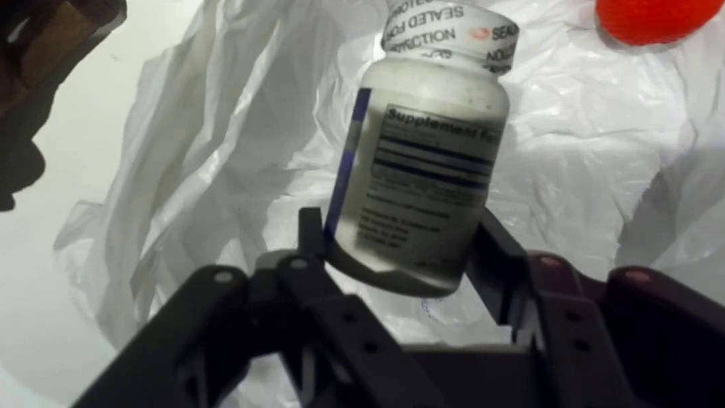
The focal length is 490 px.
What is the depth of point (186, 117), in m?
0.17
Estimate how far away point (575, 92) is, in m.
0.23
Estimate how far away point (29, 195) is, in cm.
30.9
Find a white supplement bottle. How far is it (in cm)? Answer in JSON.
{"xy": [408, 201], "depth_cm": 14.3}
